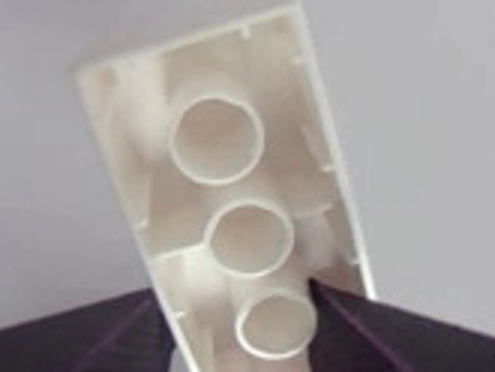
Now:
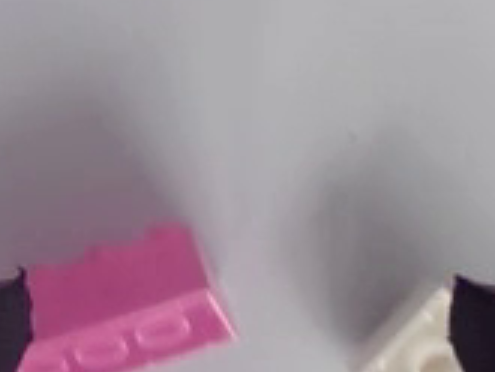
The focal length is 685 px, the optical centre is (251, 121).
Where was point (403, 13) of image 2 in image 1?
[463, 241]
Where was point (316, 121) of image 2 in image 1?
hidden
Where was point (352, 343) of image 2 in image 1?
out of view
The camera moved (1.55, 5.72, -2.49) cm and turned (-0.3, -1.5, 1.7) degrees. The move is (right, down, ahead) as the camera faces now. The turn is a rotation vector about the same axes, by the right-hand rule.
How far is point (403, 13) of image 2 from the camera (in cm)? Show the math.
In image 1: (463, 241)
Lens distortion: too large to triangulate
Depth by eye ≈ 18.6 cm
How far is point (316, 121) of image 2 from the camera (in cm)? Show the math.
In image 1: hidden, so can't triangulate
Depth by eye ≈ 18.2 cm
